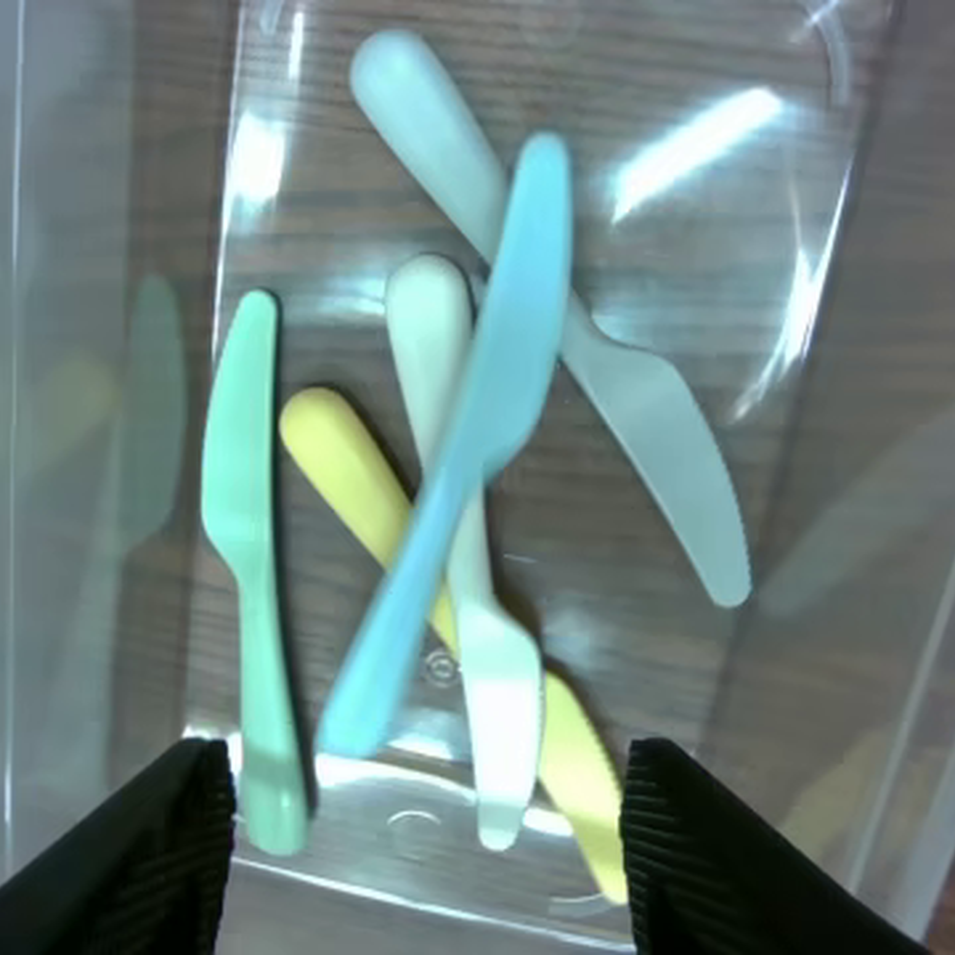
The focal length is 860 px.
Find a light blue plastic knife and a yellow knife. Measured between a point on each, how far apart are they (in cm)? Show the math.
Light blue plastic knife: pixel (515, 343), depth ≈ 22.2 cm
Yellow knife: pixel (332, 449), depth ≈ 23.7 cm
Gap across the image ≈ 5.5 cm
Depth gap = 23.7 − 22.2 = 1.5 cm
Total distance = √(gap across the image² + depth gap²) = √(5.5² + 1.5²) = 5.7 cm
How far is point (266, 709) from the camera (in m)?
0.259
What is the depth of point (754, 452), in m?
0.231
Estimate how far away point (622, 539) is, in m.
0.242
